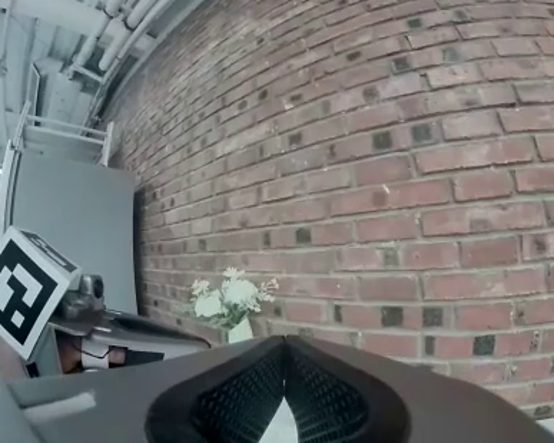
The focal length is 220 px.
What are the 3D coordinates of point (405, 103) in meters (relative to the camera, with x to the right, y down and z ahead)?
(0.259, -0.244, 0.372)

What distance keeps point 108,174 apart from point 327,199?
904mm

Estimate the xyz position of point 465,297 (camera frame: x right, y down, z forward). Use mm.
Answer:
(335, 131, 291)

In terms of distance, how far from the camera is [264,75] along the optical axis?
0.587 metres

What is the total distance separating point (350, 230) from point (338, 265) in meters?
0.078

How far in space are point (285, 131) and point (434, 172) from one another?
35.4cm

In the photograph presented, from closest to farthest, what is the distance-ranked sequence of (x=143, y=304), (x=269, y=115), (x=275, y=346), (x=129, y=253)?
(x=275, y=346), (x=269, y=115), (x=129, y=253), (x=143, y=304)

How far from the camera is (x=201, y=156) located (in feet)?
2.340

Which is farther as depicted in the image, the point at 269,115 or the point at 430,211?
the point at 269,115

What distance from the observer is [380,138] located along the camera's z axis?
399mm

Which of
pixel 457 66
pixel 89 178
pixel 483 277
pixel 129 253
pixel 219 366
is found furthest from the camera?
pixel 129 253

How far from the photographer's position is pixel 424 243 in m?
0.344

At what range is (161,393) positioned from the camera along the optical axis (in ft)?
0.159

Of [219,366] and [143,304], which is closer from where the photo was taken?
[219,366]

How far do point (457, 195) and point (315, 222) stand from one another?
28.7 centimetres

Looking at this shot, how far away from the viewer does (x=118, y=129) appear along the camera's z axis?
136.3 cm

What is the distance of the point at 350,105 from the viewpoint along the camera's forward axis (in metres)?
0.438

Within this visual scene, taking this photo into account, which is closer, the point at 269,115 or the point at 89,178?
the point at 269,115

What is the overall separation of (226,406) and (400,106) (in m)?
0.513

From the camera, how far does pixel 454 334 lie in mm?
293

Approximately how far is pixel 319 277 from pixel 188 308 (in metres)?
0.521

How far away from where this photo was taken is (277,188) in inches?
20.87

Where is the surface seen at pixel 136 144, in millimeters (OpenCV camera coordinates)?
(-795, -444, 1085)
